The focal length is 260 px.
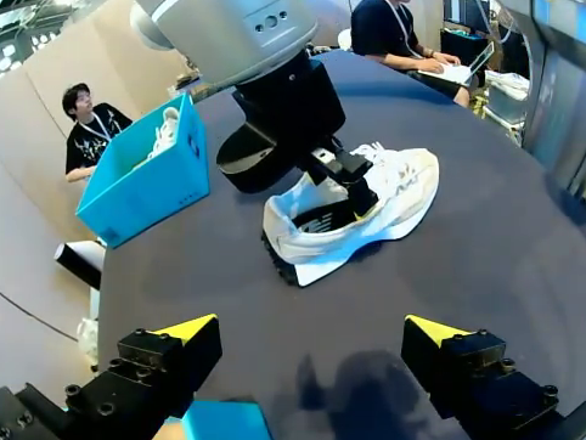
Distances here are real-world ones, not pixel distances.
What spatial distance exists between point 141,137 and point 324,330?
2.580 feet

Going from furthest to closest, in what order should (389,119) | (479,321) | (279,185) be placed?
(389,119) > (279,185) > (479,321)

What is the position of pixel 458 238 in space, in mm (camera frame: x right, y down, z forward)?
(236, 27, 312)

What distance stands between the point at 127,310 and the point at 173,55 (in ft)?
7.82

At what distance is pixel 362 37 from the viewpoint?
105.6 centimetres

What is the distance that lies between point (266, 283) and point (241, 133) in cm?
21.8

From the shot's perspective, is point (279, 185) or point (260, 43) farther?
point (279, 185)

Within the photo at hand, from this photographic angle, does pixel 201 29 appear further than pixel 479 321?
No

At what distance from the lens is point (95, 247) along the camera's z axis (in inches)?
53.93

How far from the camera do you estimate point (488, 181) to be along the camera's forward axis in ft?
1.15

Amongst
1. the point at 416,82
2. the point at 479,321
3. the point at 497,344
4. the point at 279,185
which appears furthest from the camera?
the point at 416,82

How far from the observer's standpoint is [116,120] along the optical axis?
1.44 metres

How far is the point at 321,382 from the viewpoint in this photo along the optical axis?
257 millimetres

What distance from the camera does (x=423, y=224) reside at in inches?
13.56

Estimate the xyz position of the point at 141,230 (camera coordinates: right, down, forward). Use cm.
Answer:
(-35.2, 2.3, 52.3)

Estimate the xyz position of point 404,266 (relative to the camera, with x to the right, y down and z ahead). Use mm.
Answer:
(147, 63, 316)

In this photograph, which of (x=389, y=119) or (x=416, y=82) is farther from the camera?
(x=416, y=82)

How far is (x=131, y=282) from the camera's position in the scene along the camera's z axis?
44.0 centimetres

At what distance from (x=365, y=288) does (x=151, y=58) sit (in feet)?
8.72

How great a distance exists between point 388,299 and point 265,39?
0.30 meters

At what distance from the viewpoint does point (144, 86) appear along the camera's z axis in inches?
79.51

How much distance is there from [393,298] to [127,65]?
2847mm

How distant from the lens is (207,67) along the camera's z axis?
0.459ft
